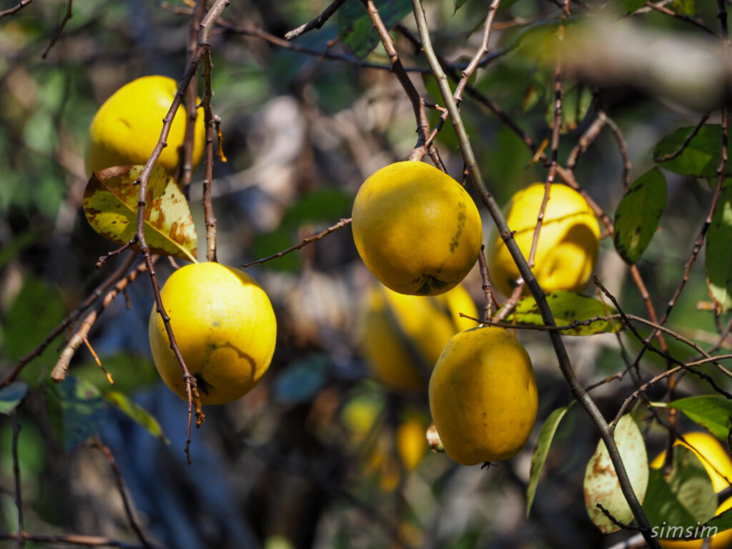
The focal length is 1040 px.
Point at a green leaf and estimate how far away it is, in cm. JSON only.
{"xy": [607, 476], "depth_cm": 51.5}
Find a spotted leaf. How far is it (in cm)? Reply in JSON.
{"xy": [158, 211], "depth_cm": 50.2}
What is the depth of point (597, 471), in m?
0.516
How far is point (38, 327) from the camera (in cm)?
71.7
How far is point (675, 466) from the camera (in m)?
0.570
